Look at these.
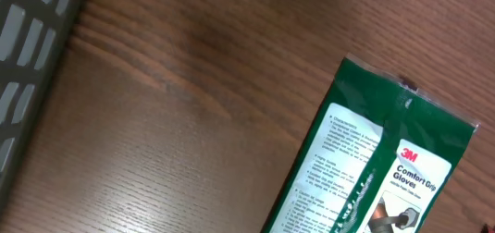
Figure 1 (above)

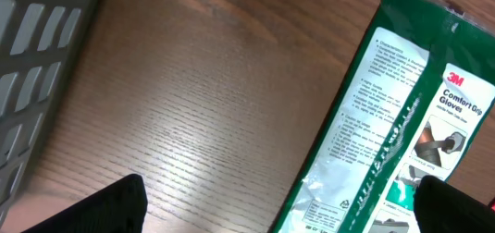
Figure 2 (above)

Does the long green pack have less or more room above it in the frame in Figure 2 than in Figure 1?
less
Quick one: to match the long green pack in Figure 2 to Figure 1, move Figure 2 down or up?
down
